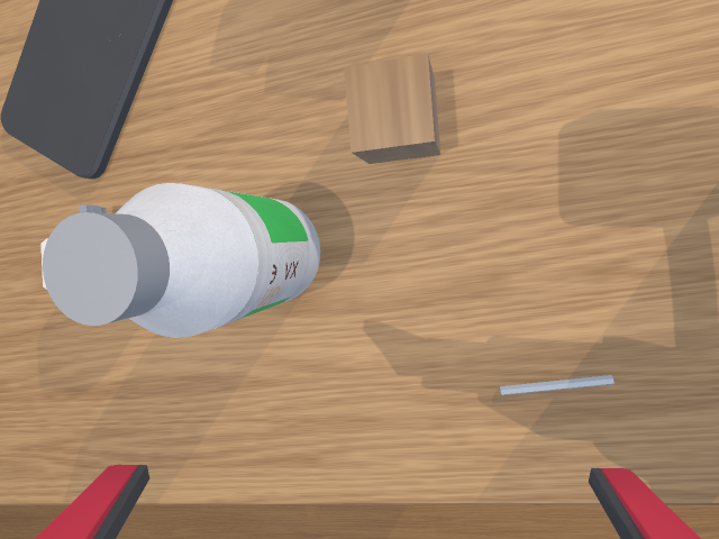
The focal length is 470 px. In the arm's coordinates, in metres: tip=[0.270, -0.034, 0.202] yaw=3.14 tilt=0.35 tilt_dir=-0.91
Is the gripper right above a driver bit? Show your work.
Driver bit: pixel (557, 385)
Going straight down, the gripper lands at: (422, 348)
Offset right in the picture ≈ 0.059 m
Offset up in the picture ≈ -0.013 m
Picture right, in the arm's axes = (cos(yaw), sin(yaw)) = (cos(3.14), sin(3.14)) = (-1.000, 0.002)
Picture up, in the arm's axes = (-sin(yaw), cos(yaw)) = (-0.002, -1.000)
Move = offset right × picture right + offset up × picture up = 0.059 × (-1.000, 0.002) + (-0.013) × (-0.002, -1.000) = (-0.059, 0.013) m
New position = tip + move = (0.270, -0.034) + (-0.059, 0.013) = (0.211, -0.021) m
Distance to move = √((-0.059)² + 0.013²) = 0.060 m
Lined up (within 0.02 m)? 0.060 ≥ 0.02, so no
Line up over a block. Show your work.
Block: pixel (392, 109)
Going straight down, the gripper lands at: (422, 348)
Offset right in the picture ≈ -0.009 m
Offset up in the picture ≈ 0.101 m
Picture right, in the arm's axes = (cos(yaw), sin(yaw)) = (cos(3.14), sin(3.14)) = (-1.000, 0.002)
Picture up, in the arm's axes = (-sin(yaw), cos(yaw)) = (-0.002, -1.000)
Move = offset right × picture right + offset up × picture up = -0.009 × (-1.000, 0.002) + 0.101 × (-0.002, -1.000) = (0.009, -0.101) m
New position = tip + move = (0.270, -0.034) + (0.009, -0.101) = (0.279, -0.135) m
Distance to move = √(0.009² + (-0.101)²) = 0.101 m
Lined up before moving (within 0.02 m)? 0.101 ≥ 0.02, so no
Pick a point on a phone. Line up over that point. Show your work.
Phone: pixel (81, 78)
Going straight down, the gripper lands at: (422, 348)
Offset right in the picture ≈ -0.176 m
Offset up in the picture ≈ 0.134 m
Picture right, in the arm's axes = (cos(yaw), sin(yaw)) = (cos(3.14), sin(3.14)) = (-1.000, 0.002)
Picture up, in the arm's axes = (-sin(yaw), cos(yaw)) = (-0.002, -1.000)
Move = offset right × picture right + offset up × picture up = -0.176 × (-1.000, 0.002) + 0.134 × (-0.002, -1.000) = (0.176, -0.134) m
New position = tip + move = (0.270, -0.034) + (0.176, -0.134) = (0.446, -0.168) m
Distance to move = √(0.176² + (-0.134)²) = 0.221 m
Lined up before moving (within 0.02 m)? 0.221 ≥ 0.02, so no
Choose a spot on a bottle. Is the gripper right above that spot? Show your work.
Bottle: pixel (180, 259)
Going straight down, the gripper lands at: (422, 348)
Offset right in the picture ≈ -0.060 m
Offset up in the picture ≈ 0.046 m
Picture right, in the arm's axes = (cos(yaw), sin(yaw)) = (cos(3.14), sin(3.14)) = (-1.000, 0.002)
Picture up, in the arm's axes = (-sin(yaw), cos(yaw)) = (-0.002, -1.000)
Move = offset right × picture right + offset up × picture up = -0.060 × (-1.000, 0.002) + 0.046 × (-0.002, -1.000) = (0.060, -0.046) m
New position = tip + move = (0.270, -0.034) + (0.060, -0.046) = (0.330, -0.080) m
Distance to move = √(0.060² + (-0.046)²) = 0.076 m
Lined up (within 0.02 m)? 0.076 ≥ 0.02, so no
